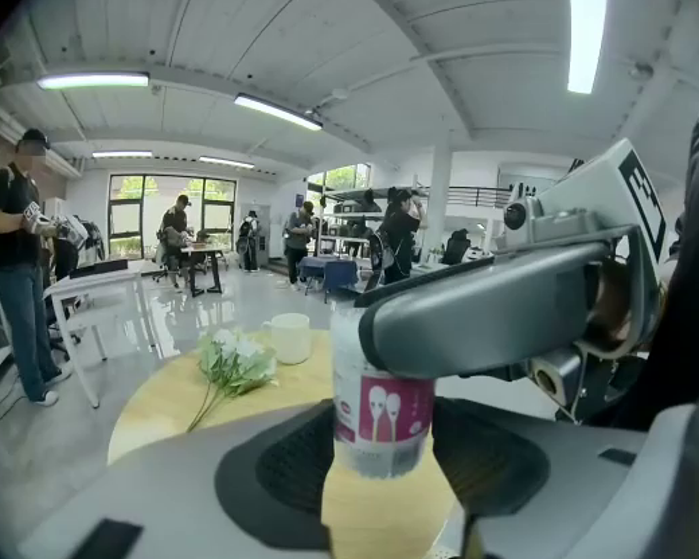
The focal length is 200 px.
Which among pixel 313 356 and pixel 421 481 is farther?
pixel 313 356

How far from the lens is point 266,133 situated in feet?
10.873

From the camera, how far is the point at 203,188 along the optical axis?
484.2cm

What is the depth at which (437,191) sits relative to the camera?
2.754 metres

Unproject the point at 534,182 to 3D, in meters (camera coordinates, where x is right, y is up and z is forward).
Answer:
(7.171, 4.181, 5.791)

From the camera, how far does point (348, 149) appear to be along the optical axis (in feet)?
12.741

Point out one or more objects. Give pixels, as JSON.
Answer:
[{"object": "cotton swab container", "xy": [383, 419]}]

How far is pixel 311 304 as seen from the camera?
3.073m

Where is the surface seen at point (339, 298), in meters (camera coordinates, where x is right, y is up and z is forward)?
(-0.171, -0.322, 3.363)

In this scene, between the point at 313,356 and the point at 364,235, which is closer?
the point at 313,356

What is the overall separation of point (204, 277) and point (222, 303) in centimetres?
198.1

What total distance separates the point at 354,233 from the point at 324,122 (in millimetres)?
1885

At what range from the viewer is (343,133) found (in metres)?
3.141

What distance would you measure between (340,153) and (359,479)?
4.976 m

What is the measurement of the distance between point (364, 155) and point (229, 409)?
4460mm

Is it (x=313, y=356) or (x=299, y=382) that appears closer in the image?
(x=299, y=382)

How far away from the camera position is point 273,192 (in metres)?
5.724

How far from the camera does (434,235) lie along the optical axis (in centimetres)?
283.6
